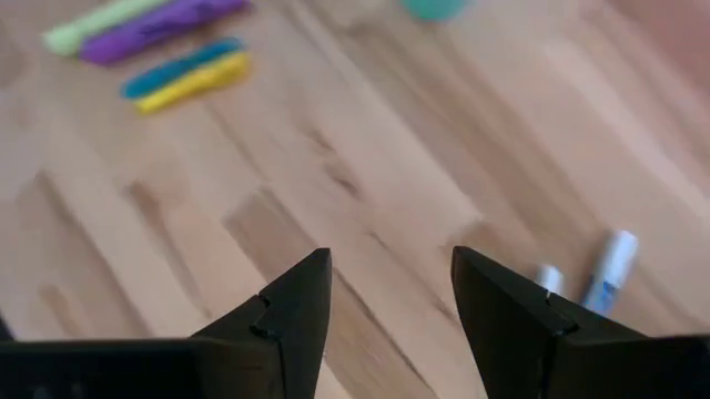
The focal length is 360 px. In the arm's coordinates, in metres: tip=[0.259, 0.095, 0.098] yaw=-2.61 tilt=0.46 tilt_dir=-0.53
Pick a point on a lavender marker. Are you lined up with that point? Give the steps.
Lavender marker: at (141, 31)
Going straight down, the gripper lands at: (421, 237)
Offset right in the picture ≈ -0.183 m
Offset up in the picture ≈ 0.135 m
Picture right, in the arm's axes = (cos(yaw), sin(yaw)) = (cos(-2.61), sin(-2.61)) = (-0.862, -0.507)
Picture up, in the arm's axes = (-sin(yaw), cos(yaw)) = (0.507, -0.862)
Move = offset right · picture right + offset up · picture up = -0.183 · (-0.862, -0.507) + 0.135 · (0.507, -0.862) = (0.226, -0.024) m
New position = tip + move = (0.259, 0.095) + (0.226, -0.024) = (0.485, 0.071) m
Length of the move = √(0.226² + (-0.024)²) = 0.227 m
Lined up (within 0.02 m)? 0.227 ≥ 0.02, so no
